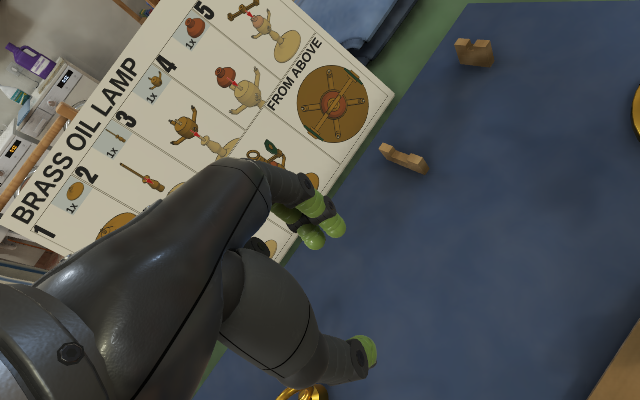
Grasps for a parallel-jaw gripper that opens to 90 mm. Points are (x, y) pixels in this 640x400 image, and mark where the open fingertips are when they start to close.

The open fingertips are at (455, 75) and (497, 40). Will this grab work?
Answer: Yes

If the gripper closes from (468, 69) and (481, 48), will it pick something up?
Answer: Yes

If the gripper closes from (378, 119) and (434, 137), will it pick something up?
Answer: No

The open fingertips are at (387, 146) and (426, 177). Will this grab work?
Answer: Yes

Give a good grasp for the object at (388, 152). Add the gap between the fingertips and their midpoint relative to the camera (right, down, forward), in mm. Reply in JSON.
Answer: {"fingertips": [[397, 172], [412, 150]], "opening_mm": 33, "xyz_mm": [103, -47, 395]}

